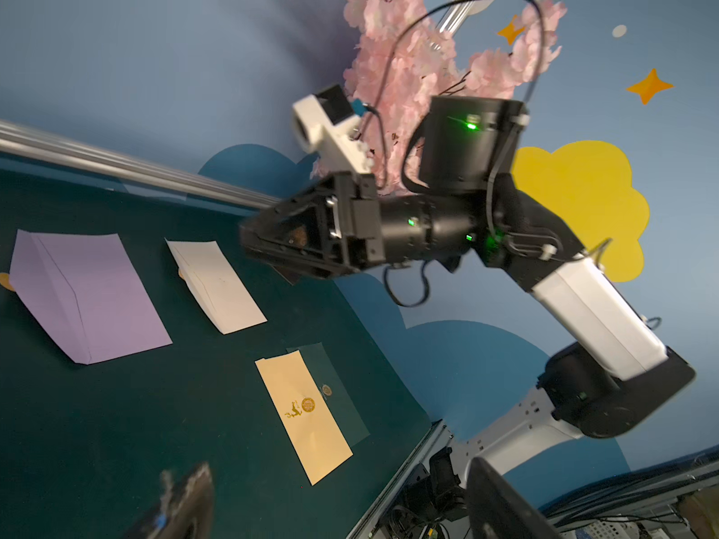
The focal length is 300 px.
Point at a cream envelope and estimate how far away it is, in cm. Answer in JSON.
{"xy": [314, 433], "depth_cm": 53.3}
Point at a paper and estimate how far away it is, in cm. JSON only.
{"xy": [74, 279], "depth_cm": 42.0}
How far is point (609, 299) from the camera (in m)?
0.263
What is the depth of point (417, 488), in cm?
56.3
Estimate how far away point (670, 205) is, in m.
0.574
